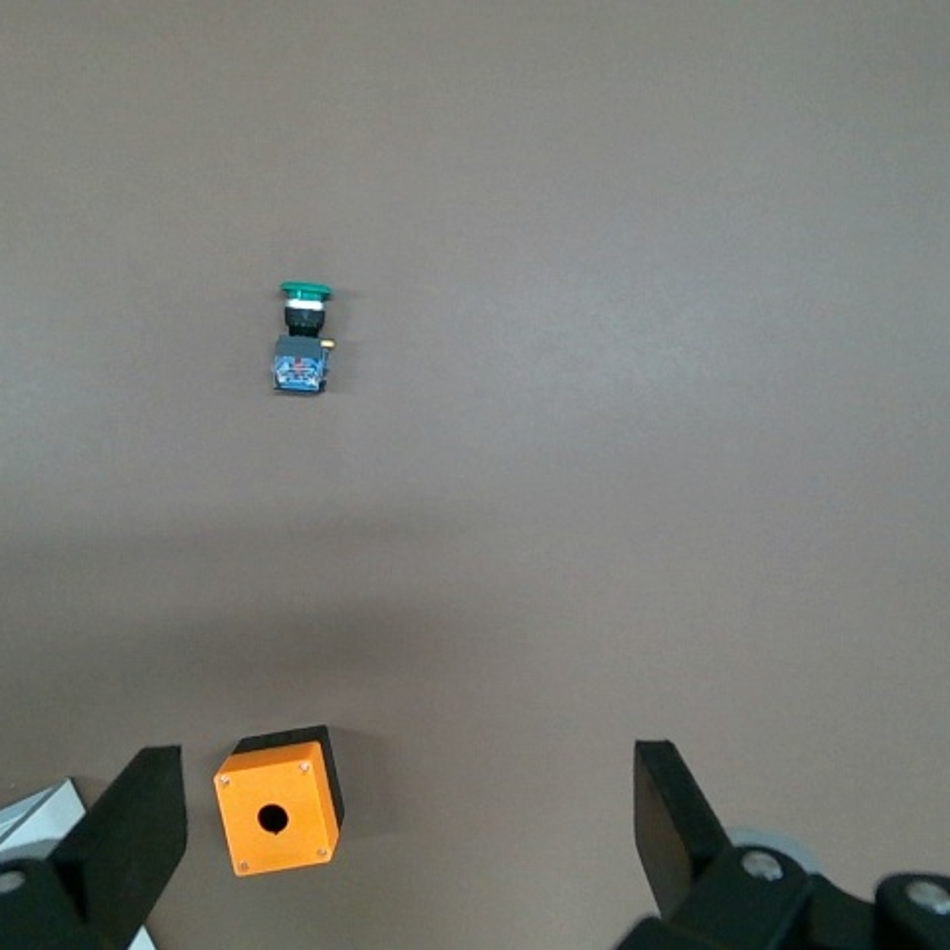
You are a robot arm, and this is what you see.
Q: how far forward must the claw go to be level with the green-capped button at pixel (301, 337)
Answer in cm. No need to be exact.
A: Looks like 41 centimeters.
Q: Lateral shift needed to align the end effector with the orange box at pixel (278, 804), in cm? No need to be exact.
A: Roughly 12 centimeters left.
Q: I need to point straight at the green-capped button at pixel (301, 337). How much left/right, how much up/down, in cm? No need to be exact.
A: Jog 10 centimeters left and 12 centimeters up.
Q: How far ahead of the fingertips is the orange box at pixel (278, 804), measured along the gripper's pointing direction, in cm? No need to be exact.
A: That'd be 36 centimeters.
Q: From the camera's perspective on the wrist, up or down to point at the orange box at pixel (278, 804)?
A: Down from the camera's view.
